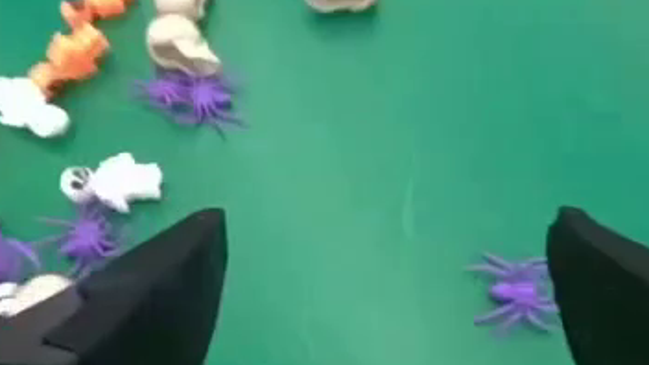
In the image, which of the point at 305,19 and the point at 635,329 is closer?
the point at 635,329

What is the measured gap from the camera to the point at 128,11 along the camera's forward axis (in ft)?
0.88

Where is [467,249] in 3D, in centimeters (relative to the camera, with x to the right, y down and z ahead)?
(4.8, 2.2, 20.2)

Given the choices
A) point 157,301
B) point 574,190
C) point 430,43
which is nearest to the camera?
point 157,301

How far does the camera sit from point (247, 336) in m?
0.19

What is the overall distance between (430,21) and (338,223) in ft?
0.34

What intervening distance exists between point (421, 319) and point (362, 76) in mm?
101

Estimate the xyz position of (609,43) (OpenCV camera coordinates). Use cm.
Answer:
(11.9, -5.8, 24.4)

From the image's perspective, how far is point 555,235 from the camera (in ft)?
0.34

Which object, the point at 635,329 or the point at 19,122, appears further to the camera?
the point at 19,122

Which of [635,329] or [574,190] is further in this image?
[574,190]

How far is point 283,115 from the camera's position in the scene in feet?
0.77

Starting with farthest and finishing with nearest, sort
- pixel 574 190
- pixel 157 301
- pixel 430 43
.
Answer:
pixel 430 43
pixel 574 190
pixel 157 301

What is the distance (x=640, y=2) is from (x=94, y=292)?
0.862ft

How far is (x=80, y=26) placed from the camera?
0.853 feet

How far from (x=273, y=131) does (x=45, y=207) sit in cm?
8.8

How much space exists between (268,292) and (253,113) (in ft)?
0.24

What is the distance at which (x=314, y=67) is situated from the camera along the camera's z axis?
0.809 ft

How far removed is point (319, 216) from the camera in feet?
0.69

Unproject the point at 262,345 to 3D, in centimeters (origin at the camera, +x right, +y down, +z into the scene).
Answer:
(-1.9, 5.0, 19.0)

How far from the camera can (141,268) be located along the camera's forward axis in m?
0.08

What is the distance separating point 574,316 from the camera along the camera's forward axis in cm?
9.7

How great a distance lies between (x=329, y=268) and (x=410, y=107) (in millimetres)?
73
